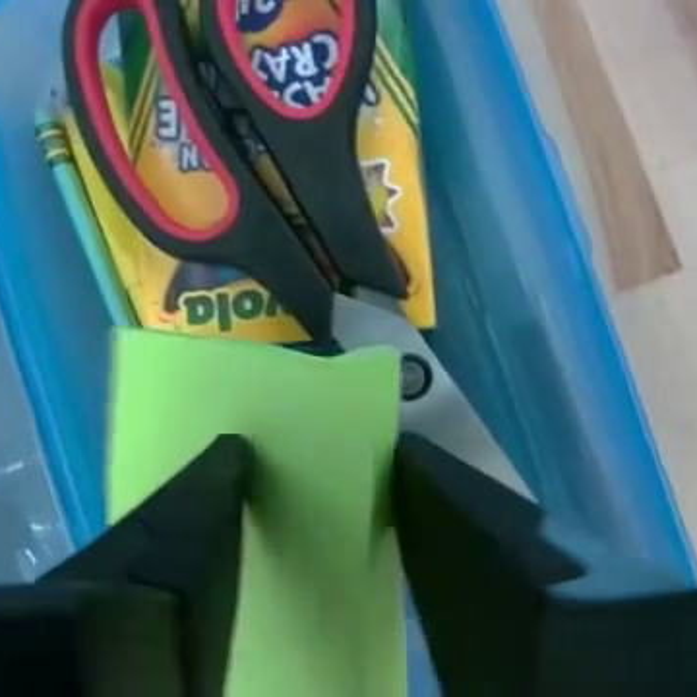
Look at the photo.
Question: What vertical jog, in the end effector's frame, puts the fingertips in line with the yellow-green crayon box seen at (403, 217)? Use a full sentence.
Answer: In the gripper's frame, the yellow-green crayon box seen at (403, 217) sits relative to its pointing line, up or down, at 3.5 cm up.

Question: tcp to the yellow-green crayon box seen at (403, 217) along the approach axis, how far
Use a full sentence.
Answer: The forward offset of the yellow-green crayon box seen at (403, 217) from the gripper's fingertips along the approach axis is 5.2 cm.

Question: Sideways, where's the yellow-green crayon box seen at (403, 217) compared to the fingertips? Use a full sentence.
Answer: Seen from the wrist camera, the yellow-green crayon box seen at (403, 217) is offset from the fingertips by 2.4 cm to the right.

Question: If I wanted my jaws lined up with the teal pencil seen at (76, 194), how far would I slide sideways? Use a full sentence.
Answer: Laterally, the teal pencil seen at (76, 194) lies away from the gripper tips by 6.3 cm to the left.

Question: On the wrist camera, does the arm need to shift up or down to be pointed dead at the teal pencil seen at (76, 194)? Use a full sentence.
Answer: Aiming the end effector at the teal pencil seen at (76, 194) requires, in the camera image, a move up.

Question: how far do I still have to push forward to be even with the teal pencil seen at (76, 194)
Use a full sentence.
Answer: The fingertips would come level with the teal pencil seen at (76, 194) after a forward move of 9.1 cm.

